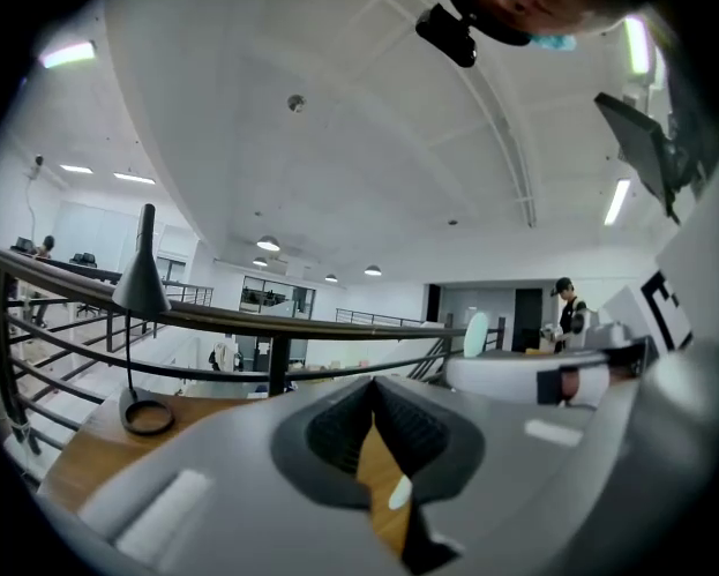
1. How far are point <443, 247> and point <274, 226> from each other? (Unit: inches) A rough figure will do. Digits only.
197
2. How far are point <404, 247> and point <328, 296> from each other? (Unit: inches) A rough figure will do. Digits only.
149
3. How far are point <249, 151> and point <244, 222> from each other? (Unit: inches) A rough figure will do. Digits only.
106
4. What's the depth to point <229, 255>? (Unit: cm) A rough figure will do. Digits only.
531
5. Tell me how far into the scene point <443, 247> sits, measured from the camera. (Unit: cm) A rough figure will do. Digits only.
465
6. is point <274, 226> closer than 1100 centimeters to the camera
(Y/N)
Y
